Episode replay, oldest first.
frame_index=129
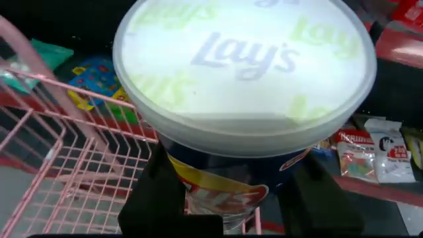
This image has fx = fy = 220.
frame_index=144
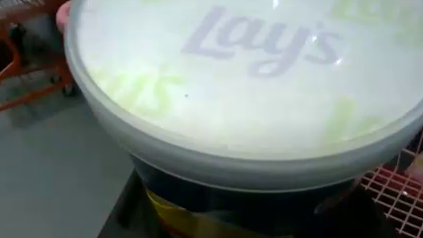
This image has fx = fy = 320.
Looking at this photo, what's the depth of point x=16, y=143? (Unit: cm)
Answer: About 159.7 centimeters
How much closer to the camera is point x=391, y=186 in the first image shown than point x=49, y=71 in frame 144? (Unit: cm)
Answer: 138.5 centimeters
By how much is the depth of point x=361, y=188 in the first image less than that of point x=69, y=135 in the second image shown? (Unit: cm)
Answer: 97.6 centimeters
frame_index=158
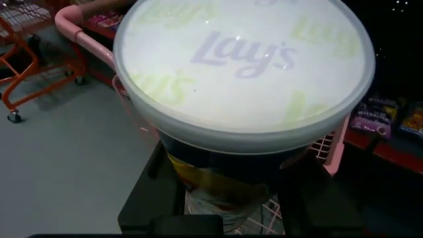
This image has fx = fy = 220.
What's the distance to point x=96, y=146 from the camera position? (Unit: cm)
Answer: About 129.5 centimeters
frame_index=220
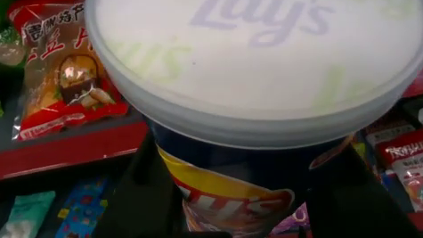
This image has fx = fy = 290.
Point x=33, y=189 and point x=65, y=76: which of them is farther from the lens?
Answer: Point x=33, y=189
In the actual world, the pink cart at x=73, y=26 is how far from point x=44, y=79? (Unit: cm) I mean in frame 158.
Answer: About 180.5 centimeters
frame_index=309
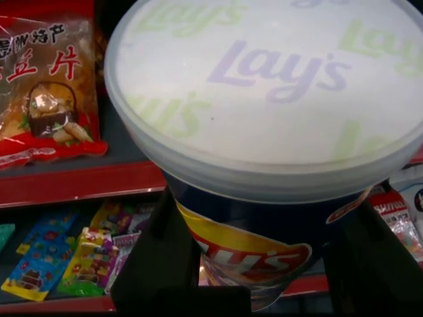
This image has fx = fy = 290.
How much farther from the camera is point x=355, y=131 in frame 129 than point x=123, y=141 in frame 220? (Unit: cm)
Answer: 33.1 centimeters
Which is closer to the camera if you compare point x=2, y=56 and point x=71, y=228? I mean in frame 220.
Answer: Point x=2, y=56
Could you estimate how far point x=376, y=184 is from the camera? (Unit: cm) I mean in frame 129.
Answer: About 64.7 centimeters
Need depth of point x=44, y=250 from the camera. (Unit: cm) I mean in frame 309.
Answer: About 75.0 centimeters
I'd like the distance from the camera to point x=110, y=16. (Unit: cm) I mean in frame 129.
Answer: About 62.4 centimeters
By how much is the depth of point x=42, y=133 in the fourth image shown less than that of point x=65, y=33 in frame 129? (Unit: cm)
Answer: 27.7 centimeters
